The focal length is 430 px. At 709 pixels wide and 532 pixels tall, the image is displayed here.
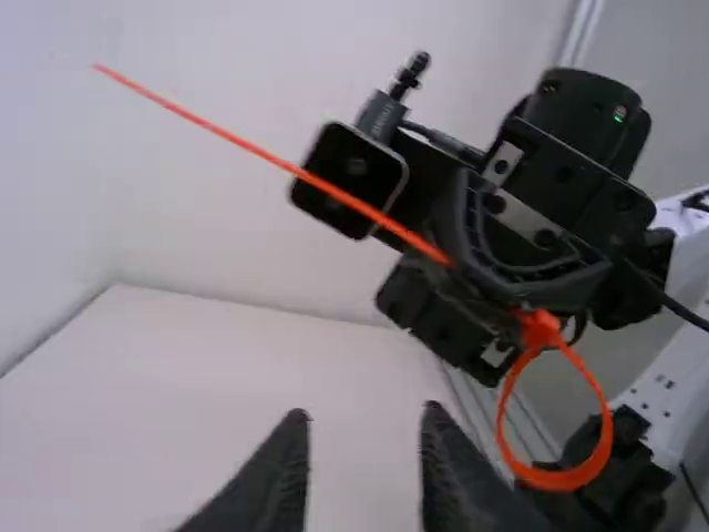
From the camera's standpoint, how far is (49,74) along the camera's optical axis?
591 millimetres

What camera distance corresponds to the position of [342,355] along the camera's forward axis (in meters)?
0.836

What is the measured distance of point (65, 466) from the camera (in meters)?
0.471

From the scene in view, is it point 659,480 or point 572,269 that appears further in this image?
point 659,480

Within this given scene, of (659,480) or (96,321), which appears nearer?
(659,480)

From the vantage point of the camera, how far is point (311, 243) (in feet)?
2.990

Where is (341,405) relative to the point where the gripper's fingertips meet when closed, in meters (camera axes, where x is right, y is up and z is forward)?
(-0.036, -0.180, 0.593)

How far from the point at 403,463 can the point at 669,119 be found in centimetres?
84.5

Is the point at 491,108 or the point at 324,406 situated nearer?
the point at 324,406

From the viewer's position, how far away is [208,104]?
799 mm

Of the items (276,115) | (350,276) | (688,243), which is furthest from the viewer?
(350,276)

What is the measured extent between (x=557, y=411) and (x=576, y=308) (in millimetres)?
1084

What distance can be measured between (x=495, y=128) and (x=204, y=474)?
0.777 metres

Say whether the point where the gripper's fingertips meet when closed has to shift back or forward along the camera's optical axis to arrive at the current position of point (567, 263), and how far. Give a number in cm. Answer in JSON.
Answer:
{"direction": "forward", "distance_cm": 5.5}

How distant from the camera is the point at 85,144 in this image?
2.355 feet

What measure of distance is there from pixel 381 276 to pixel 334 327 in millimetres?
151

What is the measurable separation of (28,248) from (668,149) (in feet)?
3.814

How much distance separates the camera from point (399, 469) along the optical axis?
0.583m

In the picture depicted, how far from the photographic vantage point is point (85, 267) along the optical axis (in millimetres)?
790

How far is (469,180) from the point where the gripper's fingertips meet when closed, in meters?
0.103

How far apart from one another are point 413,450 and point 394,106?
0.554 metres

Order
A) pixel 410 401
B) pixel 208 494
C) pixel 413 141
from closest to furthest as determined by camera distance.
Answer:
pixel 208 494 < pixel 413 141 < pixel 410 401

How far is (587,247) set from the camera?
0.155 metres

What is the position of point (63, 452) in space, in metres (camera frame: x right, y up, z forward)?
(-0.340, -0.207, 0.485)

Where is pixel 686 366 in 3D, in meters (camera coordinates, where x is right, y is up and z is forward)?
(0.299, -0.089, 0.397)

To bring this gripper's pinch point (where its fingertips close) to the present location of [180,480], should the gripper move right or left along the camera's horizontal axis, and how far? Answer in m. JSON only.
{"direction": "left", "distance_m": 0.209}

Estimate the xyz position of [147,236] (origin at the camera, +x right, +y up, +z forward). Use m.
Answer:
(-0.441, 0.069, 0.878)
